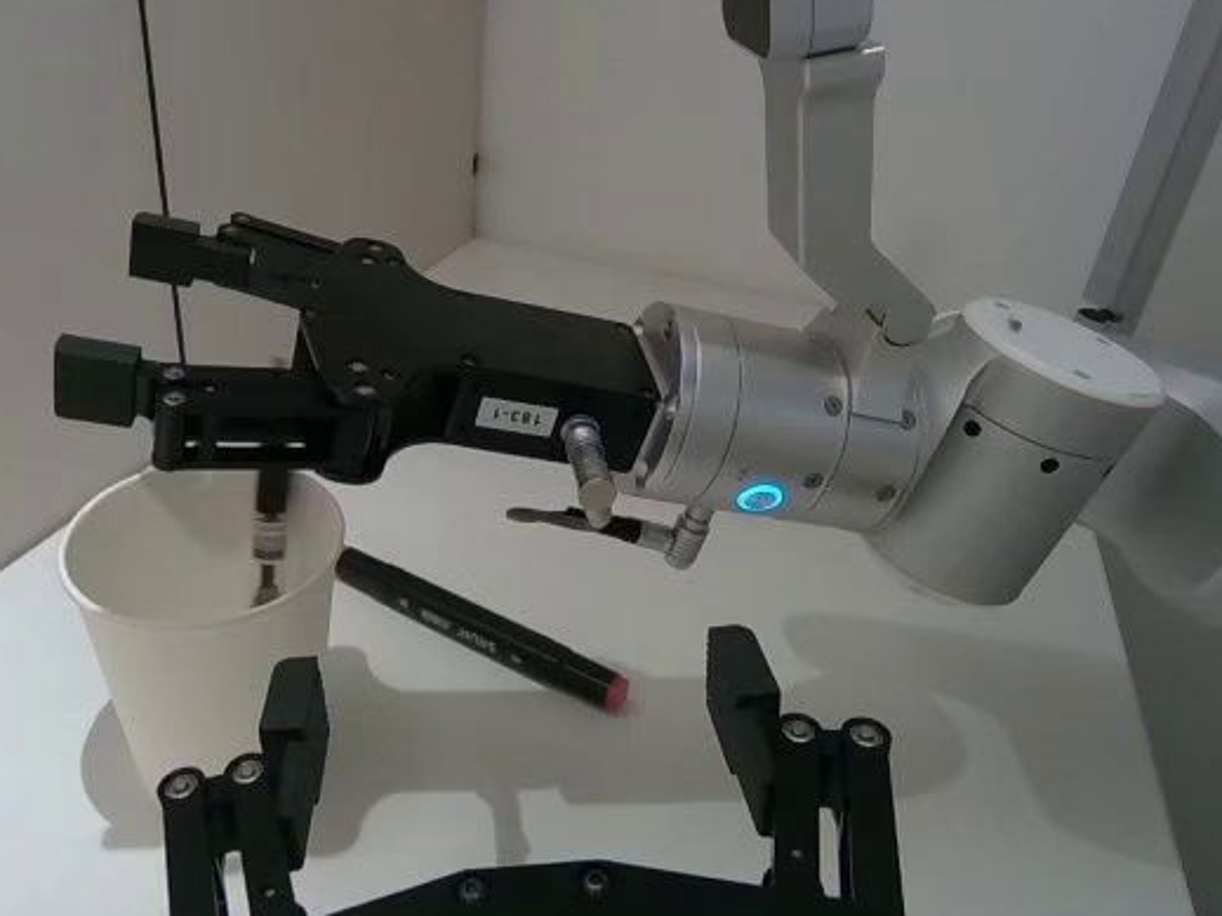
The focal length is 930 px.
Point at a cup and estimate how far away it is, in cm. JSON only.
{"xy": [158, 568], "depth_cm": 33.9}
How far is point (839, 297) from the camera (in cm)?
25.4
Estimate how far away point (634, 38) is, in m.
0.764
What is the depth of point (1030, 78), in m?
0.678
